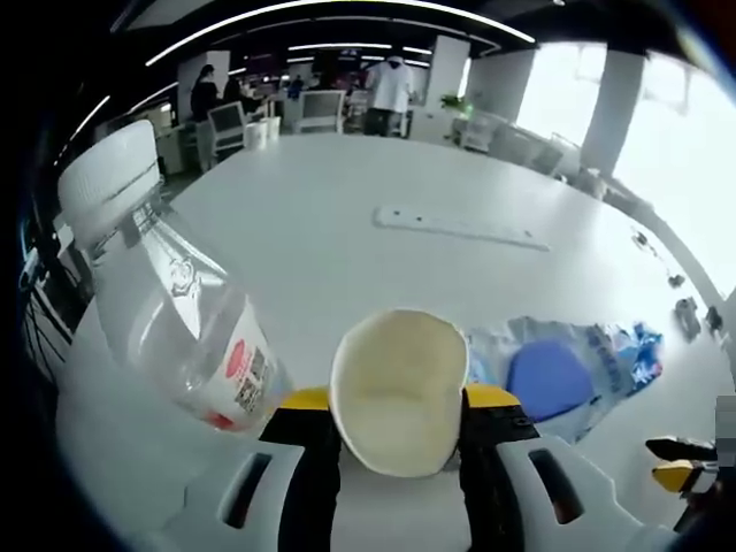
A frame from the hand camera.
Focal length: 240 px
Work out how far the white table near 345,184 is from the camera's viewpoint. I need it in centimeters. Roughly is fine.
around 41 cm
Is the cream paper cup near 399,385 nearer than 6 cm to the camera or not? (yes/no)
no
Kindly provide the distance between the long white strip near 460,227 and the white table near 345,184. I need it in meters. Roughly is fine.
around 0.22 m
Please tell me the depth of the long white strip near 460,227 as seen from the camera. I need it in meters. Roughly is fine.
around 0.35 m
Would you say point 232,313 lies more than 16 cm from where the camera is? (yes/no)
no
